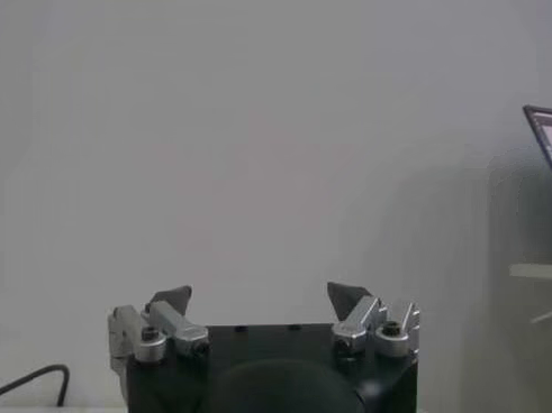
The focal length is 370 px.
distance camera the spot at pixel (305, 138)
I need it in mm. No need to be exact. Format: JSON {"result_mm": 559}
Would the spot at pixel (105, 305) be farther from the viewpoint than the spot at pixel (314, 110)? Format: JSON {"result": false}
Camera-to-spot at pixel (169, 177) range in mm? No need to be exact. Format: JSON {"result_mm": 513}
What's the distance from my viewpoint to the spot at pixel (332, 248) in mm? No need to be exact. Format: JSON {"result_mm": 550}
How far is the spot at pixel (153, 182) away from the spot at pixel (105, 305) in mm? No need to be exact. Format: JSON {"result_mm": 179}
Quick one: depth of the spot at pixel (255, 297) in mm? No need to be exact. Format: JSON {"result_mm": 520}
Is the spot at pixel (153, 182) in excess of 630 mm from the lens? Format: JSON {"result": false}
